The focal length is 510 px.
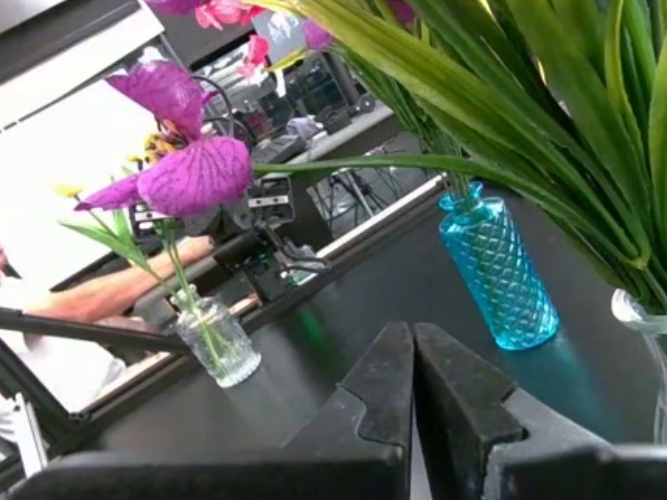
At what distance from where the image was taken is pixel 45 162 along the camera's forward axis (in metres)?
2.946

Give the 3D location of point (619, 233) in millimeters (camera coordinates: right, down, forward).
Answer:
(84, -5, 142)

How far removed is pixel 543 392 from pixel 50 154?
3190 millimetres

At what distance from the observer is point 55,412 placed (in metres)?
0.733

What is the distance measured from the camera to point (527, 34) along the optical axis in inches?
5.33

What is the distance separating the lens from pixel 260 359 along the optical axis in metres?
0.662

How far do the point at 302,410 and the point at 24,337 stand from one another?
1.660ft

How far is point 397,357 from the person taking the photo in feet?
0.274

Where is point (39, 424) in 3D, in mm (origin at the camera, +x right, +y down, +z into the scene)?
(-408, 244, 727)

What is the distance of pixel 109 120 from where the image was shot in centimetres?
301.1

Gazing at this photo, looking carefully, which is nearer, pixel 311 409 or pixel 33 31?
pixel 311 409

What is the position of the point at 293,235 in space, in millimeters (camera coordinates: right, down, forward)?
(-88, -33, 1148)

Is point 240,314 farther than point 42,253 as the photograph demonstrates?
No

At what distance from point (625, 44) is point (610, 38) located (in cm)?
1.0

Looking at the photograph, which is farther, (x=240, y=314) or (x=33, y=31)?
(x=33, y=31)

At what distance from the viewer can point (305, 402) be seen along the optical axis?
50.4 cm

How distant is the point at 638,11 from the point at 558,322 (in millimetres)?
315

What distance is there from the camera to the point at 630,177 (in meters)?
0.136

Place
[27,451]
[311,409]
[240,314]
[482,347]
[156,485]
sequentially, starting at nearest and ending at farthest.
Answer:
1. [156,485]
2. [482,347]
3. [311,409]
4. [27,451]
5. [240,314]

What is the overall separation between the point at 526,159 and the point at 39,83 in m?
3.725

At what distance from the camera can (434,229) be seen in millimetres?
745

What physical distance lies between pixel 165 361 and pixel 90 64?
120.60 inches

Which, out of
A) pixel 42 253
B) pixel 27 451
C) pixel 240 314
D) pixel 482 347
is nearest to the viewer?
pixel 482 347
